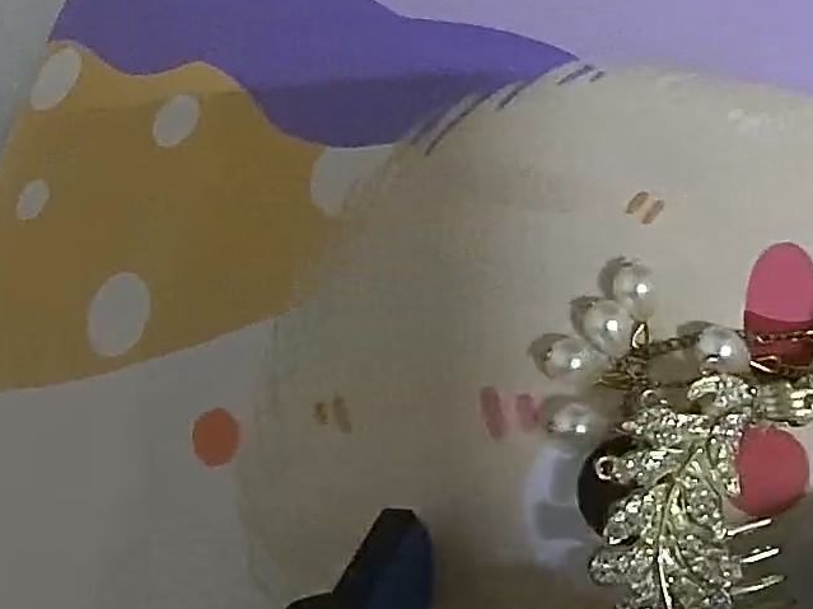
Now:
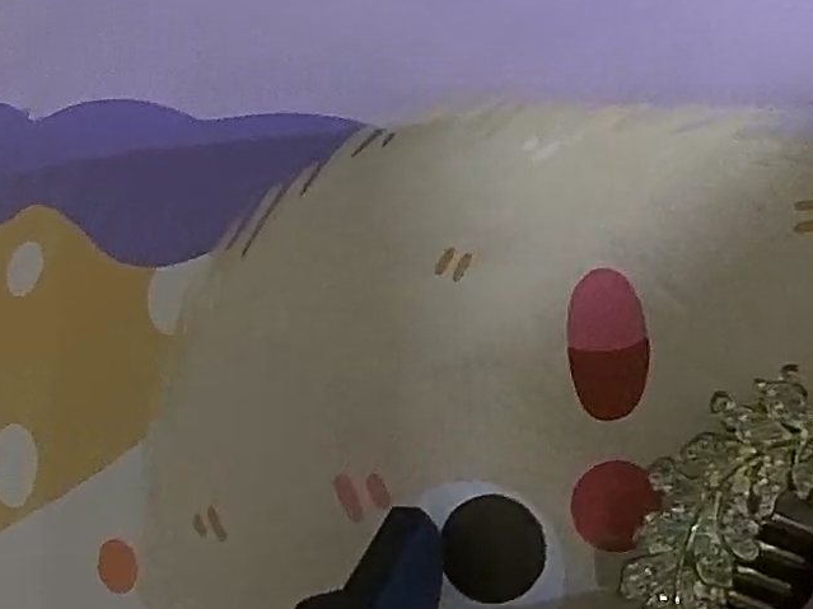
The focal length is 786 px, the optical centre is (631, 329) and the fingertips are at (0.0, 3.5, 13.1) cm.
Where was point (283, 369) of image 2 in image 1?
[450, 273]
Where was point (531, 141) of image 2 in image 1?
[736, 112]
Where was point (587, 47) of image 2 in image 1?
[799, 37]
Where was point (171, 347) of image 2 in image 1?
[328, 229]
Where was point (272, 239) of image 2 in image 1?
[460, 145]
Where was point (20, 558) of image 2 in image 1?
[104, 411]
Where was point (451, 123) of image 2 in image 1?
[659, 77]
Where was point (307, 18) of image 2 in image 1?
out of view
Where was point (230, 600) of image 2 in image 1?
[337, 498]
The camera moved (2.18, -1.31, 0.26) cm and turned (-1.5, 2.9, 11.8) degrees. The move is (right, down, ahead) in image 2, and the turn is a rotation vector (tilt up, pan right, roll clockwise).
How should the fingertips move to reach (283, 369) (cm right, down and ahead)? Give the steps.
Match in image 1: (450, 273)
Lens distortion: too large to triangulate
Depth by eye ≈ 13.1 cm
Right of the camera ≈ -6.2 cm
Down from the camera ≈ 0.7 cm
From the fingertips = (right, down, depth) - fingertips = (-6.2, 0.7, 13.1) - (0.0, 3.5, 13.1) = (-6.2, -2.8, 0.0) cm
Is that point where the fingertips would close? no
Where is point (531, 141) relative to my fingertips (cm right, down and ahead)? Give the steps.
Match in image 1: (736, 112)
Lens distortion: small
Corrected for the turn = (736, 112) rotated by (1.5, -2.9, -11.8) degrees = (648, 78)
Disparity in x = 648 - 531 = 117 px
Pixels from centre = 648 - 631 = 17 px
Depth = (focal length * move right - pixels from centre * move ahead) / disparity = (786 * 2.18 - 17 * 0.26) / 117 = (1713.48 - 4.42) / 117 = 1709.06 / 117 = 14.6 cm
Right of the camera = (x - centre x) * depth / focal length = (531 - 631) * 14.6 / 786 = -1.9 cm
Down from the camera = (y - centre y) * depth / focal length = (141 - 329) * 14.6 / 786 = -3.5 cm
From the fingertips = (right, down, depth) - fingertips = (-1.9, -3.5, 14.6) - (0.0, 3.5, 13.1) = (-1.9, -7.0, 1.5) cm
Is that point where the fingertips would close? no
